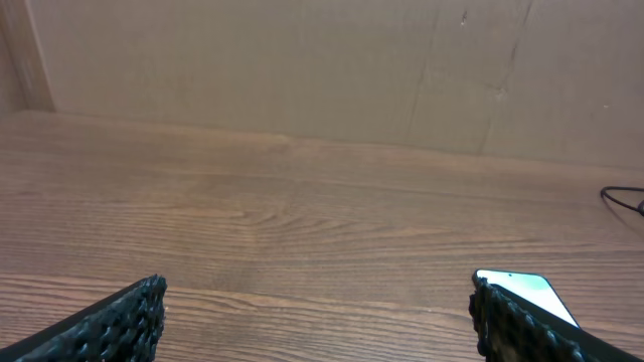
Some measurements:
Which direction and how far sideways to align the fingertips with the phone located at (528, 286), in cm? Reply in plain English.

Measured sideways from the fingers, the position of the phone located at (528, 286) is 20.4 centimeters right.

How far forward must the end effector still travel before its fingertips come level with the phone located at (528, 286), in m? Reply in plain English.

Looking down the gripper's axis, the fingertips are behind the phone located at (528, 286) by 0.172 meters.

